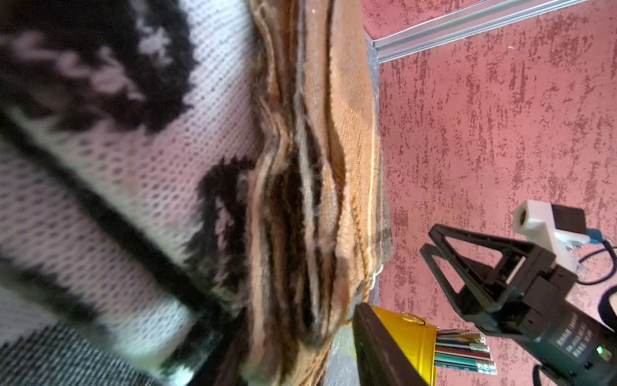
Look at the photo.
Does the spot at (258, 252) fall at a range of less than 100 mm from the camera?
=> yes
Say which is nearer to the lens: the spot at (63, 348) or the spot at (61, 249).
=> spot at (61, 249)
Distance of the spot at (280, 248) from the lens, in mm? Number only.
=> 81
I want the depth gap: how far behind the spot at (199, 206) is the spot at (438, 157), in mm? Number only.
=> 369
How far does the camera sit from the spot at (451, 22), in mm? Number only.
=> 378
How far apart, point to point, are the spot at (199, 206) and the spot at (258, 252), in mm? Number only.
=> 24
Find the distance between the spot at (451, 22) and the spot at (63, 348). [mm] Number only.
=> 564
